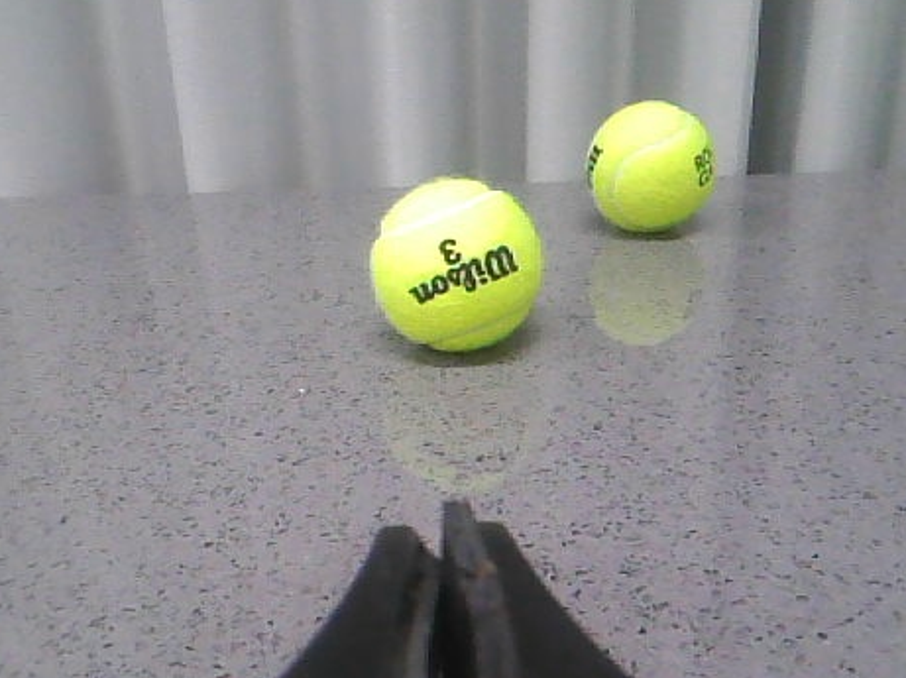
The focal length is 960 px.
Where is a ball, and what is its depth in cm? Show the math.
Position in the image: (458, 250)
Opposite edges: (377, 236), (537, 293)
Apparent span = √((537 - 377)² + (293 - 236)²) = 170 px
Real span ≈ 6.5 cm
Depth = focal length · real span / apparent span = 960 · 6.5 / 170 = 36.7 cm
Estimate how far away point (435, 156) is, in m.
0.650
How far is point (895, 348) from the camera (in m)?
0.370
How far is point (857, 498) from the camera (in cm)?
27.8
